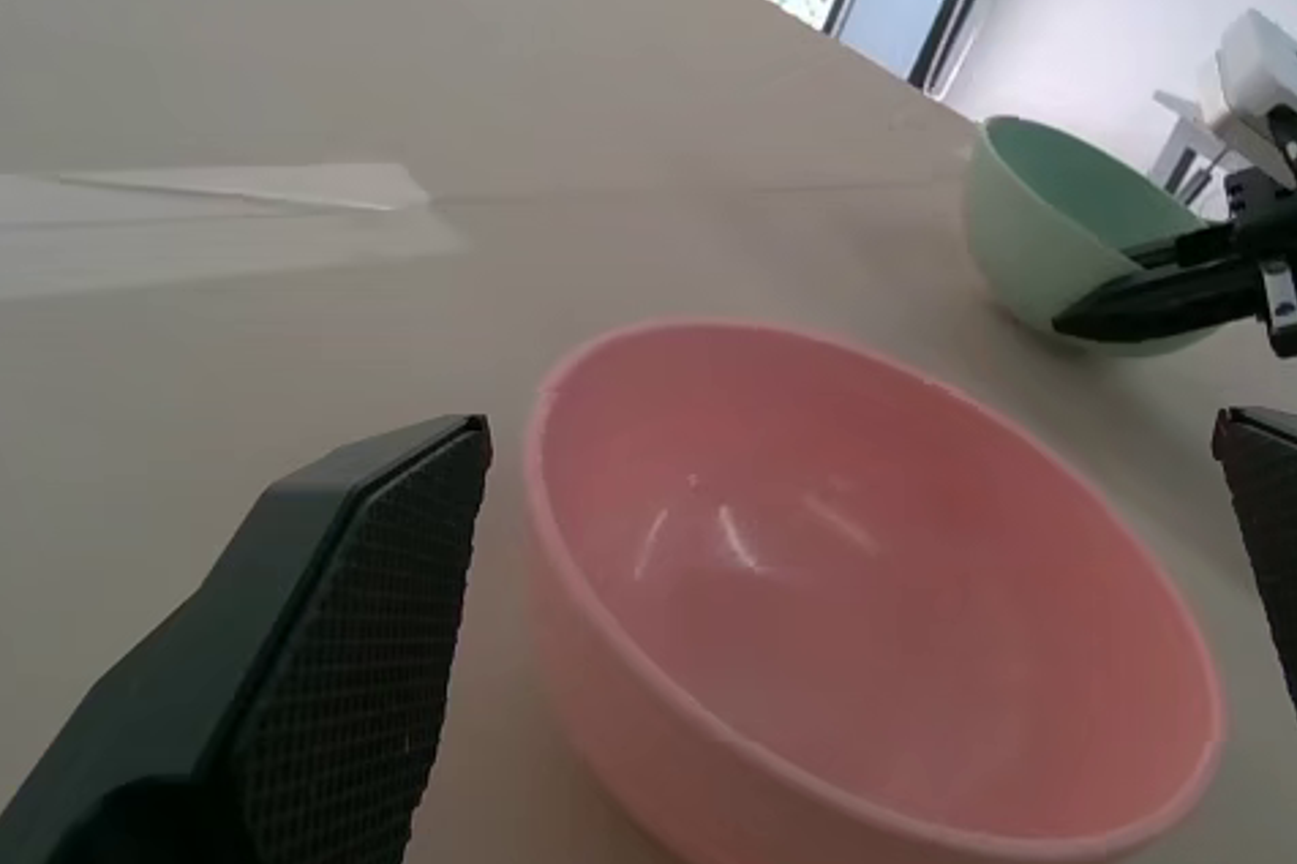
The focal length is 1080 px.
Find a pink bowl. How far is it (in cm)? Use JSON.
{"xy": [862, 650], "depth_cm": 25.2}
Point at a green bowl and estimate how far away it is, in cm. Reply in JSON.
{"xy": [1074, 238], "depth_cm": 42.0}
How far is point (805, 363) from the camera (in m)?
0.272
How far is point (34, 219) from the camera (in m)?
0.284
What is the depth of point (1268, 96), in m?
0.330
